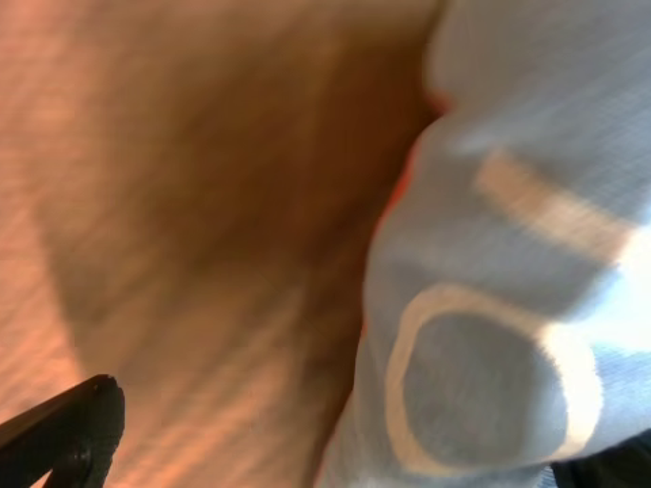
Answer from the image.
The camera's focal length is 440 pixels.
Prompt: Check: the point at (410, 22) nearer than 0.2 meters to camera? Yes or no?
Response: yes

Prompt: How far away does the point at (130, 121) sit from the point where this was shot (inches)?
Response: It's 3.6 inches away.

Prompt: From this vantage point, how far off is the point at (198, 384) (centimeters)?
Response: It's about 12.4 centimeters away.

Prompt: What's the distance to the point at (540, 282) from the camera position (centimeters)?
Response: The depth is 6.1 centimeters.

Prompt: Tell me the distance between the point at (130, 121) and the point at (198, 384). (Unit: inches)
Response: Straight line: 2.8 inches.

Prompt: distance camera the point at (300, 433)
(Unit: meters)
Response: Somewhere near 0.127 meters.

